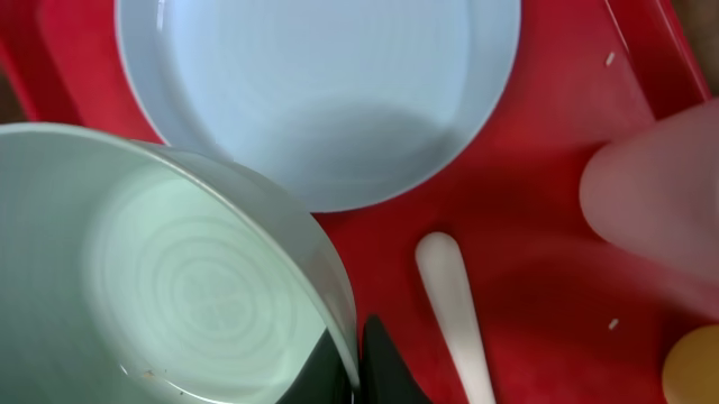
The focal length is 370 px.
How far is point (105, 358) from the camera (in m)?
0.118
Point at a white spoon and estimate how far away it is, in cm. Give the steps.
Pixel: (438, 254)
Endpoints: (439, 325), (475, 314)
Size in the image = sqrt((475 - 439)^2 + (325 - 314)^2) = 38 px
Physical size: about 1.8 cm
Depth = focal length * physical size / size in the image = 370 * 1.8 / 38 = 17.5 cm
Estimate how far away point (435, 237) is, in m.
0.182
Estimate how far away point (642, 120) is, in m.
0.186
